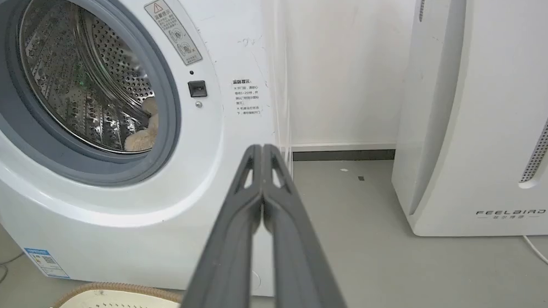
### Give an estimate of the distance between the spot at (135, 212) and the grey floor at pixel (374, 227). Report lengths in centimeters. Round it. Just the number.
58

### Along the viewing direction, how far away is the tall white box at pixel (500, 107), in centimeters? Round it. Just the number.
47

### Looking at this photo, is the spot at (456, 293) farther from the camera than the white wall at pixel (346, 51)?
no

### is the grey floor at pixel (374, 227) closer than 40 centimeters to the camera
no

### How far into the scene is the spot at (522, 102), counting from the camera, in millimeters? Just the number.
459

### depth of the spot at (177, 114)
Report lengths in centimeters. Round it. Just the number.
37

